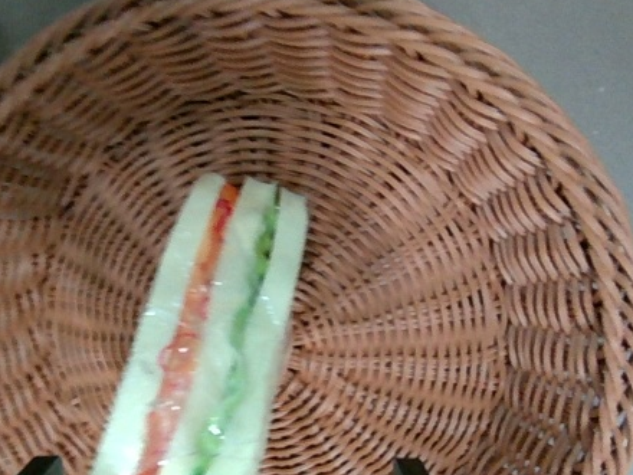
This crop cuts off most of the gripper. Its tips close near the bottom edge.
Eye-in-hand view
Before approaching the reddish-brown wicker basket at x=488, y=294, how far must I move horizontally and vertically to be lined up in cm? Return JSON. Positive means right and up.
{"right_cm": 10.2, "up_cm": 3.7}
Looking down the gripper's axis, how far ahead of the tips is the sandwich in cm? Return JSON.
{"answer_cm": 1.6}
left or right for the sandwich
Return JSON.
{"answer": "left"}
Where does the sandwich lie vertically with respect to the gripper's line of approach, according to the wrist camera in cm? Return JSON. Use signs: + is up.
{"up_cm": 1.5}
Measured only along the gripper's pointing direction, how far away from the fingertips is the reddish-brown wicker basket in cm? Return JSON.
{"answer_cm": 7.6}
